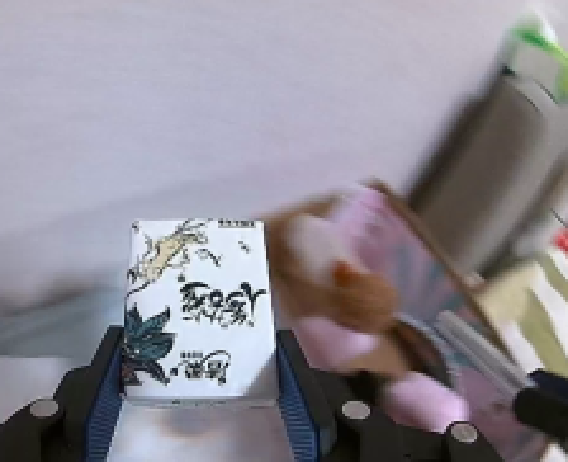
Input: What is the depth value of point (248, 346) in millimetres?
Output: 107 mm
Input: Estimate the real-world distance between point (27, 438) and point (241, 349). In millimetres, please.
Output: 65 mm
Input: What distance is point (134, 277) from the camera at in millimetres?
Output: 110 mm
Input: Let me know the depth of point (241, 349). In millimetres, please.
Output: 107 mm
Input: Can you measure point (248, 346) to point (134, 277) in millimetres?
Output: 41 mm
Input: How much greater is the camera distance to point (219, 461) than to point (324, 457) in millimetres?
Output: 182 mm
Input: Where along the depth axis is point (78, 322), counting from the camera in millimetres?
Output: 284 mm
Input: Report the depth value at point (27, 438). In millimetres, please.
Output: 52 mm
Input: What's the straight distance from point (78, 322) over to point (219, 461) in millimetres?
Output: 167 mm
